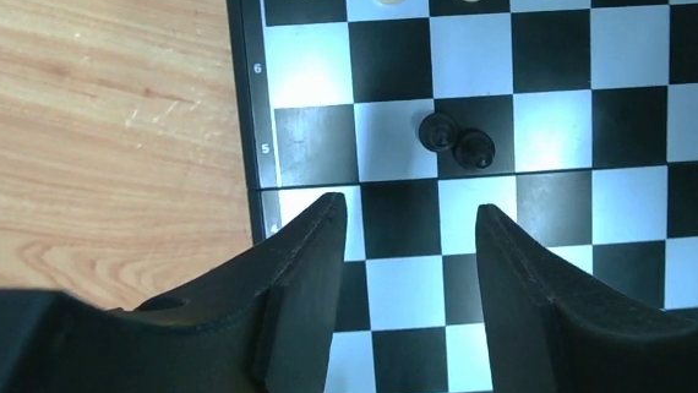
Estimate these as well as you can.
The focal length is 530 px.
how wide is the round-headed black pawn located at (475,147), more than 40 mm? nope
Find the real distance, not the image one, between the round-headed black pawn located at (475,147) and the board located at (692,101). 91 mm
